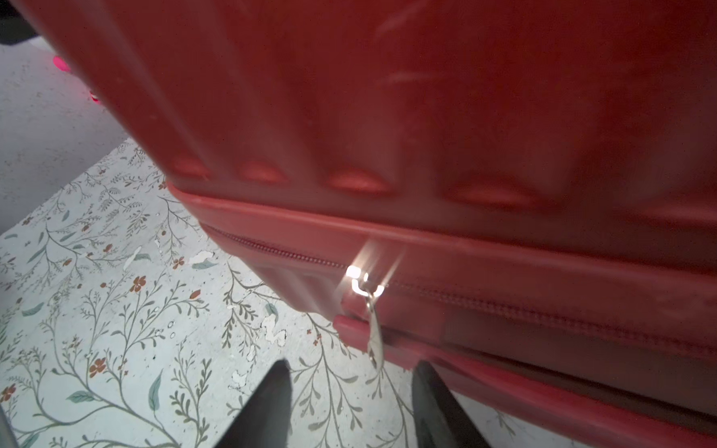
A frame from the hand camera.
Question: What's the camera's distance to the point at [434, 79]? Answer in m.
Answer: About 0.044 metres.

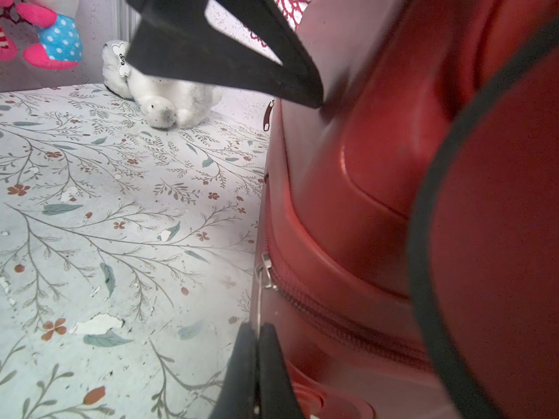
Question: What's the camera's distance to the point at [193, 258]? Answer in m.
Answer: About 0.245 metres.

